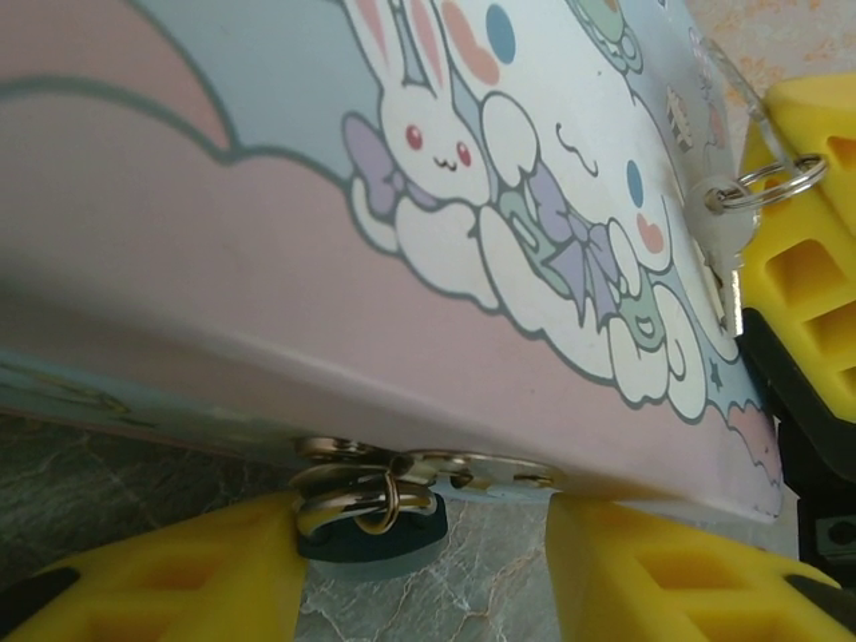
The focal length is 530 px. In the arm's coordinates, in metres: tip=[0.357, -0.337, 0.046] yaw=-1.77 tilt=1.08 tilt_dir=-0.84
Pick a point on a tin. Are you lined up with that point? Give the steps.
Tin: pixel (201, 241)
Where the gripper would land if lowered straight down: (428, 516)
Offset right in the image ~ -0.060 m
Offset up in the image ~ 0.020 m
Image right, in the arm's axes = (cos(yaw), sin(yaw)) = (cos(-1.77), sin(-1.77)) = (-0.198, -0.980)
Image up, in the arm's axes = (-sin(yaw), cos(yaw)) = (0.980, -0.198)
Move = offset right * image right + offset up * image up = -0.060 * (-0.198, -0.980) + 0.020 * (0.980, -0.198) = (0.031, 0.055) m
Goal = tip + move = (0.357, -0.337) + (0.031, 0.055) = (0.388, -0.282) m
Length of the move = sqrt(0.031**2 + 0.055**2) = 0.063 m
Lined up (within 0.02 m)? 0.063 >= 0.02, so no
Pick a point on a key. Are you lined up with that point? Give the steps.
Key: pixel (729, 230)
Where the gripper would land if lowered straight down: (428, 516)
Offset right in the image ~ 0.025 m
Offset up in the image ~ 0.048 m
Image right, in the arm's axes = (cos(yaw), sin(yaw)) = (cos(-1.77), sin(-1.77)) = (-0.198, -0.980)
Image up, in the arm's axes = (-sin(yaw), cos(yaw)) = (0.980, -0.198)
Move = offset right * image right + offset up * image up = 0.025 * (-0.198, -0.980) + 0.048 * (0.980, -0.198) = (0.042, -0.034) m
Goal = tip + move = (0.357, -0.337) + (0.042, -0.034) = (0.399, -0.371) m
Length of the move = sqrt(0.042**2 + (-0.034)**2) = 0.054 m
Lined up (within 0.02 m)? 0.054 >= 0.02, so no
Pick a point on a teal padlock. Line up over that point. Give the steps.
Teal padlock: pixel (372, 532)
Where the gripper would land if lowered straight down: (428, 516)
Offset right in the image ~ -0.020 m
Offset up in the image ~ -0.002 m
Image right, in the arm's axes = (cos(yaw), sin(yaw)) = (cos(-1.77), sin(-1.77)) = (-0.198, -0.980)
Image up, in the arm's axes = (-sin(yaw), cos(yaw)) = (0.980, -0.198)
Move = offset right * image right + offset up * image up = -0.020 * (-0.198, -0.980) + (-0.002) * (0.980, -0.198) = (0.002, 0.020) m
Goal = tip + move = (0.357, -0.337) + (0.002, 0.020) = (0.359, -0.317) m
Length of the move = sqrt(0.002**2 + 0.020**2) = 0.02010 m
Lined up before moving (within 0.02 m)? 0.02010 >= 0.02, so no
